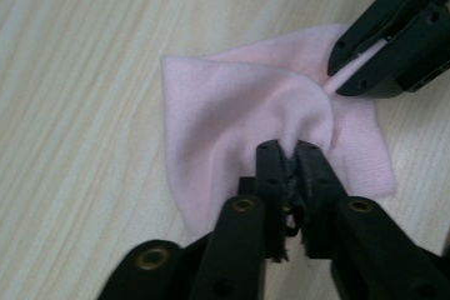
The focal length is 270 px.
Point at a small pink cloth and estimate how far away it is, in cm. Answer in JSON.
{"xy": [250, 95], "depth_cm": 9.7}
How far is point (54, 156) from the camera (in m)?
0.130
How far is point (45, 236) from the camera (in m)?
0.124
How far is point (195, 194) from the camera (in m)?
0.100
